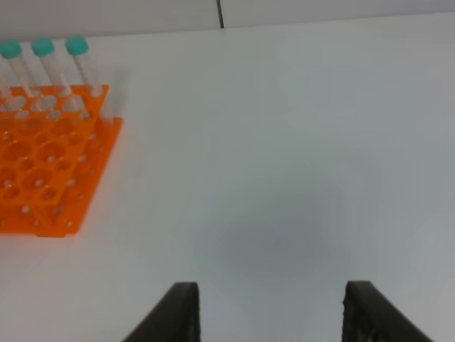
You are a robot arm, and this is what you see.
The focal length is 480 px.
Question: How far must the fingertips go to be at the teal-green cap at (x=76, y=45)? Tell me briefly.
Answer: The gap between the jaw tips and the teal-green cap at (x=76, y=45) is about 16.8 in.

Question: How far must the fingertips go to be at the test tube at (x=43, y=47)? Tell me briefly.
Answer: The gap between the jaw tips and the test tube at (x=43, y=47) is about 17.5 in.

